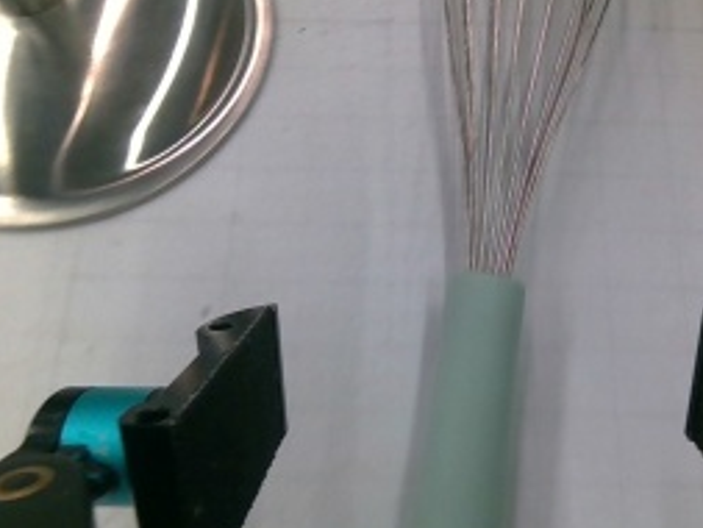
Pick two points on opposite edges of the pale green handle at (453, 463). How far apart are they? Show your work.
True size ≈ 2.5 cm
Edges: (419, 459), (513, 470)
Size in the image = √((513 − 419)² + (470 − 459)²) = 95 px
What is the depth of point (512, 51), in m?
0.211
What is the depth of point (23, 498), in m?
0.061
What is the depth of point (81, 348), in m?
0.180
